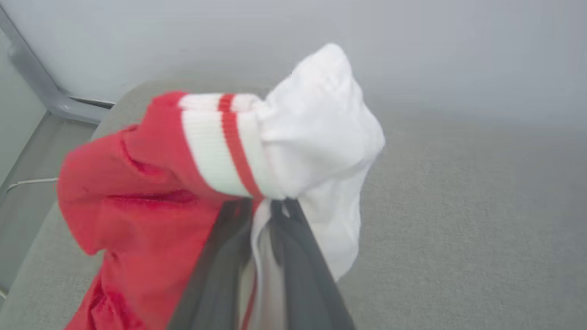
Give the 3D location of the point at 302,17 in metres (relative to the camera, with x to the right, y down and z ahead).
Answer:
(0.016, -0.247, 0.463)

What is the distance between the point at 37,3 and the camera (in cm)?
47.5

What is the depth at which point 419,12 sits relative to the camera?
0.442 m

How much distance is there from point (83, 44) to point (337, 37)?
0.526m

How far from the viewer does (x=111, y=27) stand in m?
0.508

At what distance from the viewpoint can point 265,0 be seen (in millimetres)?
443

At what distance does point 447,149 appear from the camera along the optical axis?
0.383 metres

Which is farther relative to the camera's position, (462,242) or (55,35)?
(55,35)

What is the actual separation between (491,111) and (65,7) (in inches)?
34.27

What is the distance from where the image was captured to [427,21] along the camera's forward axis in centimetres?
45.3

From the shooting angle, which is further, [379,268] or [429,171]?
[429,171]

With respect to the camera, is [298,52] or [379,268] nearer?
[379,268]

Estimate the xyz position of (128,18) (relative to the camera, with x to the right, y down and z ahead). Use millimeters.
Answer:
(-309, -275, 490)

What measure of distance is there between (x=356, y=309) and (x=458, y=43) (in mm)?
459

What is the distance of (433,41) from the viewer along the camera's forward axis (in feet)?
1.575

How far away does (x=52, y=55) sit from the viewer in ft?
1.907

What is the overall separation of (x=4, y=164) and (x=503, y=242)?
937 mm

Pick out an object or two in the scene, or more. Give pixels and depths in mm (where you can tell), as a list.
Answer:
- garment [148,192]
- white sleeve [320,125]
- grey fabric-covered table [479,250]: 302 mm
